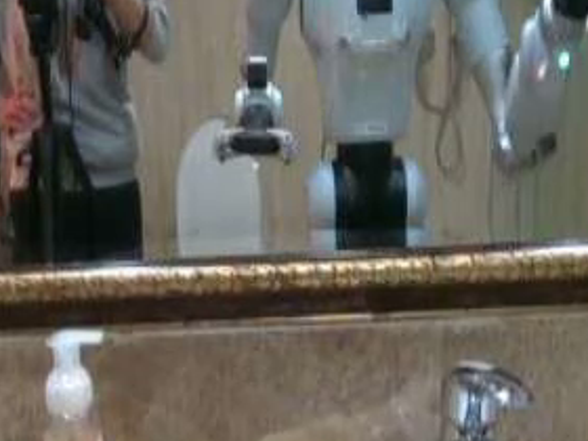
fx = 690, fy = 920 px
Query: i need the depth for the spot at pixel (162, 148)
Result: Approximately 2609 millimetres
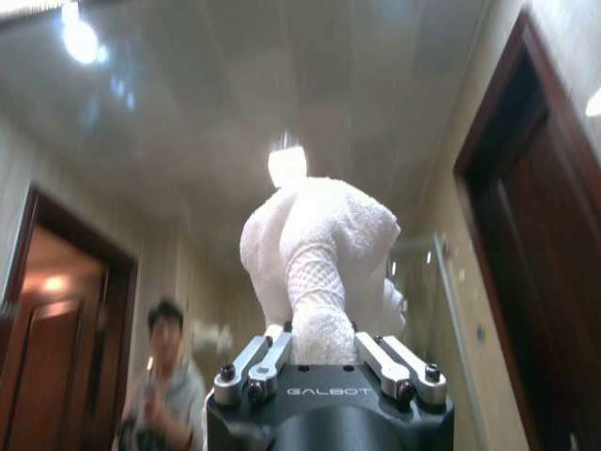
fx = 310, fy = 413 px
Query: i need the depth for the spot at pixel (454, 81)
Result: Approximately 1486 millimetres
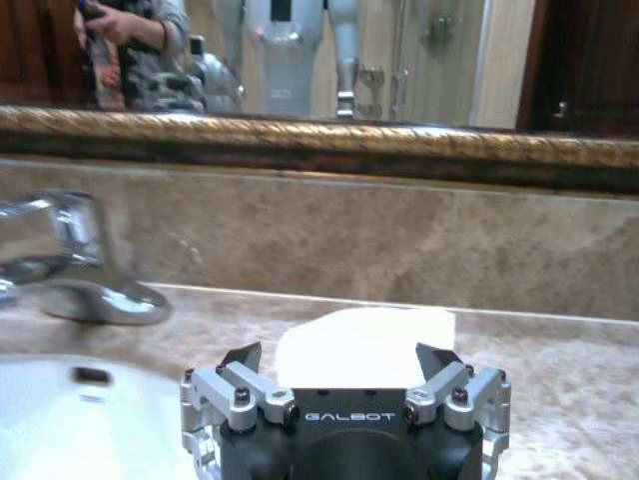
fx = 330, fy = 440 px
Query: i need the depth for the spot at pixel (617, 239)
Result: Approximately 409 millimetres
